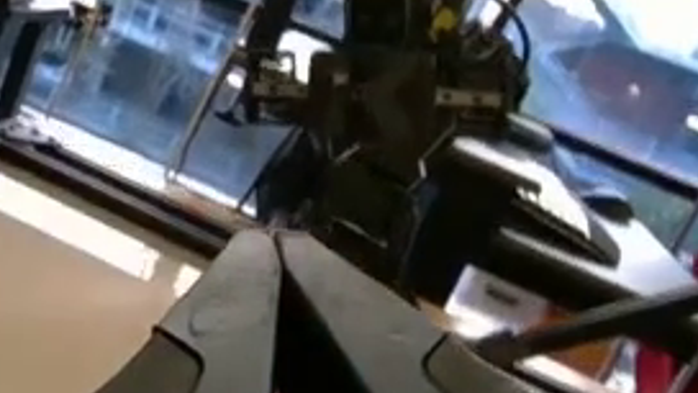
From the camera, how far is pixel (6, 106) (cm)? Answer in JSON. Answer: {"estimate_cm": 231.4}
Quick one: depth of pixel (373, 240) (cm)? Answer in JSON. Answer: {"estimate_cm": 79.4}
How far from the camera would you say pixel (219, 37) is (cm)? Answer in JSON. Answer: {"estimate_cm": 341.9}
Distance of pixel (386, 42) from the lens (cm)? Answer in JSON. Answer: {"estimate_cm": 60.5}
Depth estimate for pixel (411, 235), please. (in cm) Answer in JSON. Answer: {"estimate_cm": 78.6}
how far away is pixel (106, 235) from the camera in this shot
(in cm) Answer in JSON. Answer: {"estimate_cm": 74.5}
